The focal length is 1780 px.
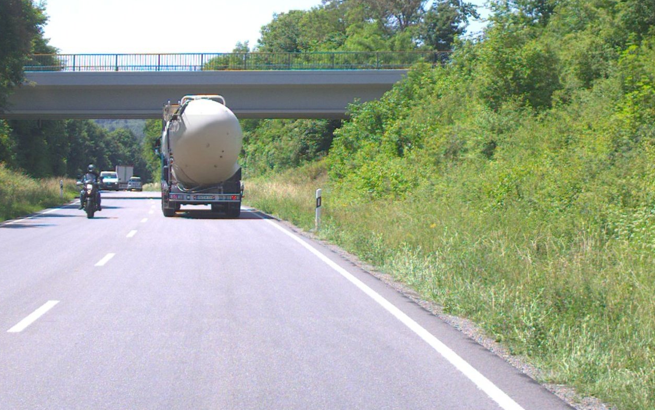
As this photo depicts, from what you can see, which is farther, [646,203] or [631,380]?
[646,203]

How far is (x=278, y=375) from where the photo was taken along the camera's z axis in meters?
13.3

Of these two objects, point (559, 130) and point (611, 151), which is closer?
point (611, 151)

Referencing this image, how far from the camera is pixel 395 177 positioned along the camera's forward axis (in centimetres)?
7167

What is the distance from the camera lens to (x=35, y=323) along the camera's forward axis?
17.4 meters

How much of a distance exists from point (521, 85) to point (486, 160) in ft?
9.61

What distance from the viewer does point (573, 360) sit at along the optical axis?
14.6m

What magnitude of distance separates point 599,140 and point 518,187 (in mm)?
4249

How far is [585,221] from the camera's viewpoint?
1209 inches

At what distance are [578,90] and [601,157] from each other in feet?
50.0

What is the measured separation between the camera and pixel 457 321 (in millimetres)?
18454

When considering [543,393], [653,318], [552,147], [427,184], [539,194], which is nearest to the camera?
[543,393]

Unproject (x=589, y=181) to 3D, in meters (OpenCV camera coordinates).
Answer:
(5.18, -0.47, 35.51)

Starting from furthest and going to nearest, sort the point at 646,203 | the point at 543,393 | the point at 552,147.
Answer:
the point at 552,147 > the point at 646,203 > the point at 543,393

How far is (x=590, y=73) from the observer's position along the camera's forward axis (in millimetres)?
55183

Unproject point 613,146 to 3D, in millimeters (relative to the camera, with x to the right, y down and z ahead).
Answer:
(5865, -1205, 36881)

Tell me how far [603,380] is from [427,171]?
4963cm

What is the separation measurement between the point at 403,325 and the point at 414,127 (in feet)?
185

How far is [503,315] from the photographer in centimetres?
1869

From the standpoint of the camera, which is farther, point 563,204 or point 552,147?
point 552,147

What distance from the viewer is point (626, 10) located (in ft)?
185

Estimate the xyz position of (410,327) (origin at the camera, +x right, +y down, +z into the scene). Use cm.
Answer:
(81, 118, 1738)

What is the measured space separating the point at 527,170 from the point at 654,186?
39.5ft
